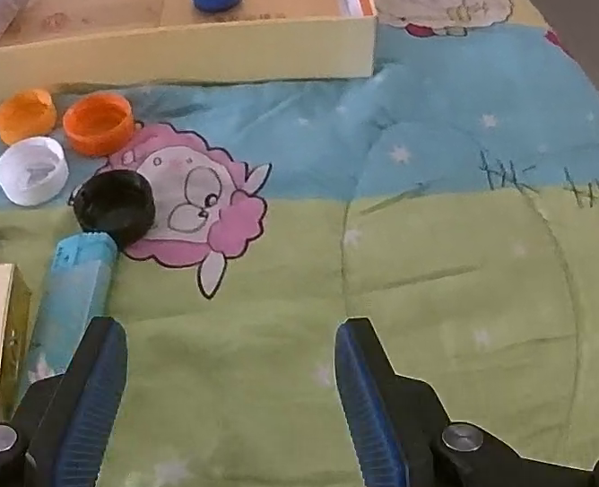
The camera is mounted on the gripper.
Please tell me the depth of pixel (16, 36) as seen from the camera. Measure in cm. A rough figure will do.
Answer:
It's roughly 29 centimetres from the lens.
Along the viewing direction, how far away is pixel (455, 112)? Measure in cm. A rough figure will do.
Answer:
The camera is 24 centimetres from pixel (455, 112).
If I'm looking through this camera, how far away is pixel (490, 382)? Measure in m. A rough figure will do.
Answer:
Roughly 0.16 metres.
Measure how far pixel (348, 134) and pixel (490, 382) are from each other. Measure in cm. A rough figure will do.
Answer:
~12 centimetres
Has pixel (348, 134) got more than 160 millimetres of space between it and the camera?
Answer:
yes
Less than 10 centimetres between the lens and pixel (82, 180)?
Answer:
no
